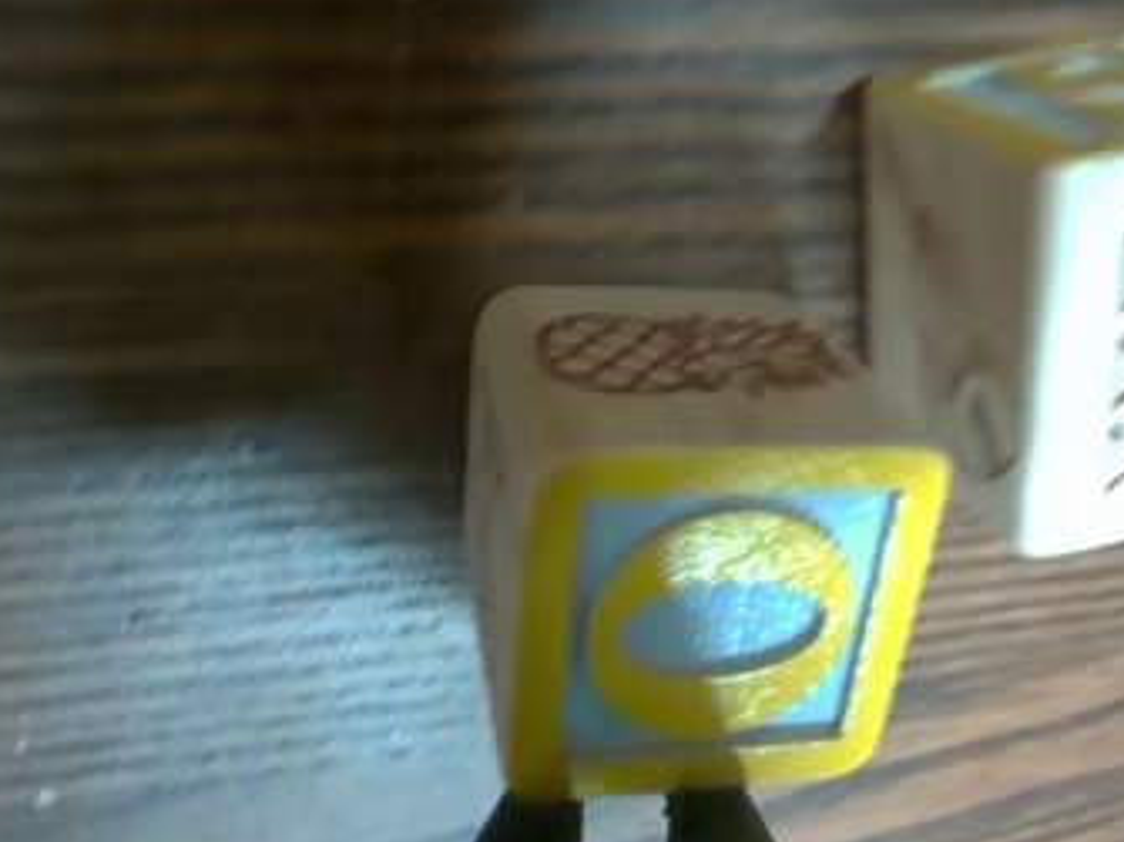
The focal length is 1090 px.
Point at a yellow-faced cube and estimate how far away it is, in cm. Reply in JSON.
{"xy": [706, 478], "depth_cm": 7.1}
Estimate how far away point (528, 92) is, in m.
0.087
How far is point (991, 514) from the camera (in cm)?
8.4
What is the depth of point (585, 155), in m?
0.090
